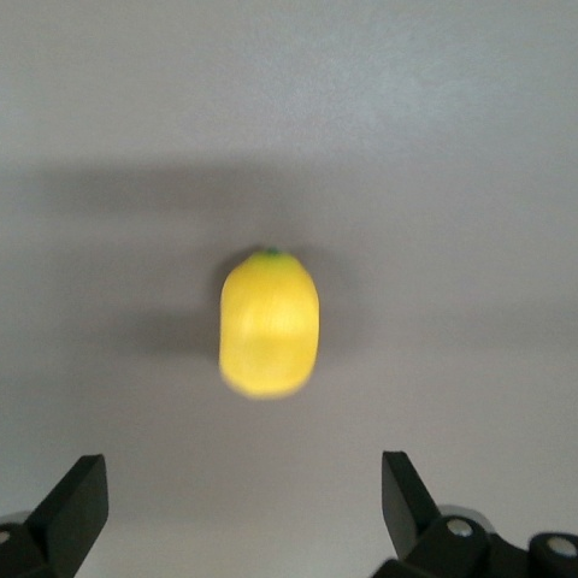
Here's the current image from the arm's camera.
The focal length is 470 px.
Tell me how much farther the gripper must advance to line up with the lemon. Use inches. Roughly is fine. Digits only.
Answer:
3
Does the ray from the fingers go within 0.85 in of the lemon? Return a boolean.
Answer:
false
